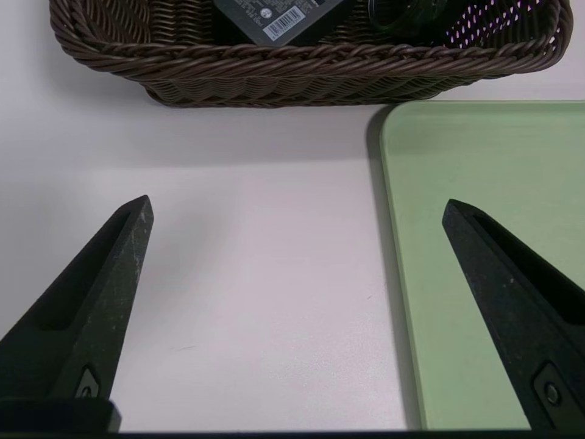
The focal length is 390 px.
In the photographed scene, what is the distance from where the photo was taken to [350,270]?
0.285 meters

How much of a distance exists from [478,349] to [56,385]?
0.937 ft

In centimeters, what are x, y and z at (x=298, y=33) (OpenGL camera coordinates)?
(0.3, 13.0, -27.5)

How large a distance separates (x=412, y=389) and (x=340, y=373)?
5.0 centimetres

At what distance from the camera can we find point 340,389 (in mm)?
260

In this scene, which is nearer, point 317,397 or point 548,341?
point 548,341

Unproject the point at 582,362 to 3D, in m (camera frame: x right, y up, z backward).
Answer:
(0.050, -0.025, -0.071)

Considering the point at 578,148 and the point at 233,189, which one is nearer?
the point at 233,189

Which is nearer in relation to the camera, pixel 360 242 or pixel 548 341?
pixel 548 341

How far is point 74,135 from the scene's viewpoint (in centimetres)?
28.0

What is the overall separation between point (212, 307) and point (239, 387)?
0.054 metres

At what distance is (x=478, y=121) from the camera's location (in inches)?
13.34

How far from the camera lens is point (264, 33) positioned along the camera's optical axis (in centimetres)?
26.8

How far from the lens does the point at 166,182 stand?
281mm

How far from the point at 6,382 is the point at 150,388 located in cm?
20.4

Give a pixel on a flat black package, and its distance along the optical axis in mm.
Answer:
(276, 18), 274 mm

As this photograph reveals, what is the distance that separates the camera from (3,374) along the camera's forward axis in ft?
0.196

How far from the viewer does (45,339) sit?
2.62 inches
